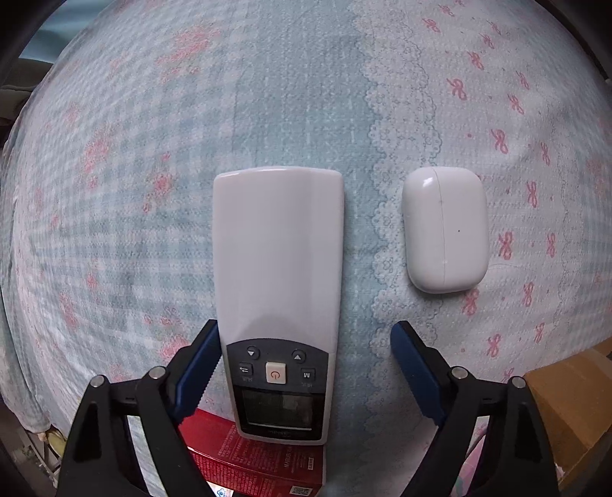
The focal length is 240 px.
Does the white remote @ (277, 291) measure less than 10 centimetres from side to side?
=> Yes
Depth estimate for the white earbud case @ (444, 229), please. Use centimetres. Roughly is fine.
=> 9
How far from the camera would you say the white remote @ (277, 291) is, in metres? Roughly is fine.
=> 0.10
